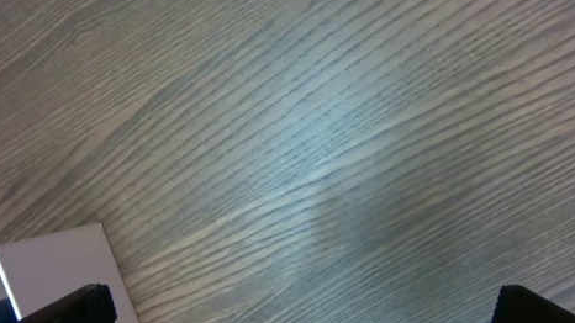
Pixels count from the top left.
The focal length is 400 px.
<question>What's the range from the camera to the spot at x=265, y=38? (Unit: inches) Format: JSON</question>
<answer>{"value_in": 12.8}</answer>
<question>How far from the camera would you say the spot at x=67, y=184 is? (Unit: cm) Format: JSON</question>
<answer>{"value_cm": 35.6}</answer>
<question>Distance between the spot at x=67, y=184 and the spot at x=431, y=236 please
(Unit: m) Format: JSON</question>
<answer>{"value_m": 0.310}</answer>
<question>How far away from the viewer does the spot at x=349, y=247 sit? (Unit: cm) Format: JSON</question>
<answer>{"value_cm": 31.2}</answer>
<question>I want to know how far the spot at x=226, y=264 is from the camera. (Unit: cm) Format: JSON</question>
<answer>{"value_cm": 33.0}</answer>
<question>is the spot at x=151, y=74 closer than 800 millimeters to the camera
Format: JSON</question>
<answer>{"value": true}</answer>
